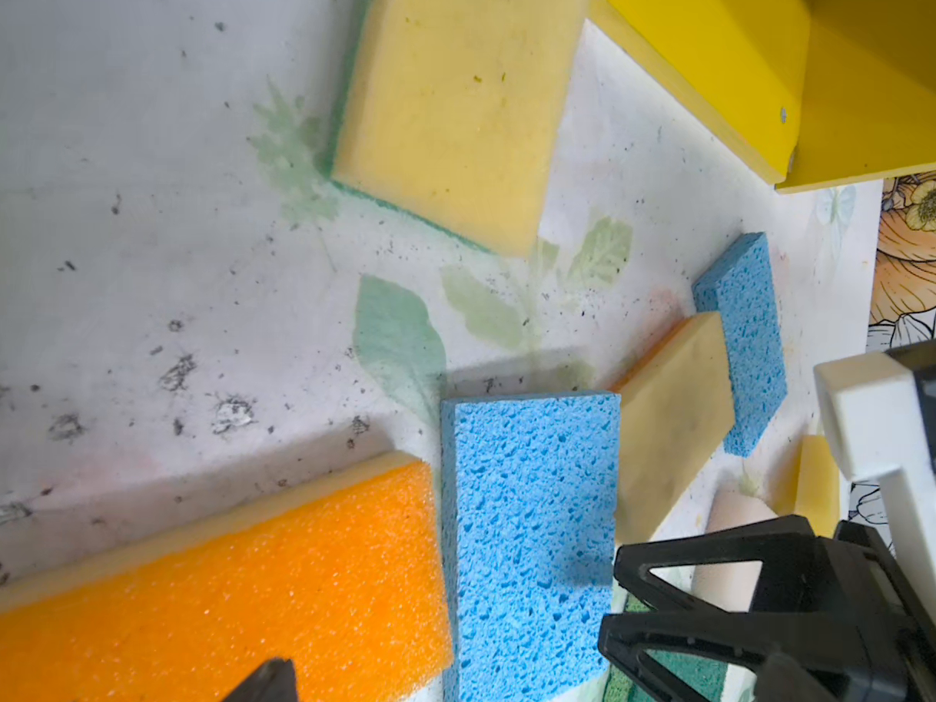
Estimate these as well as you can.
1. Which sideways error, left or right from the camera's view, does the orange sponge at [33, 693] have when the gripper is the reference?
left
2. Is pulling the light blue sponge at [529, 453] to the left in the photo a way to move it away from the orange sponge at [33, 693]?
no
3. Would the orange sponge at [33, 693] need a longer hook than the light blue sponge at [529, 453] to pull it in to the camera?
no
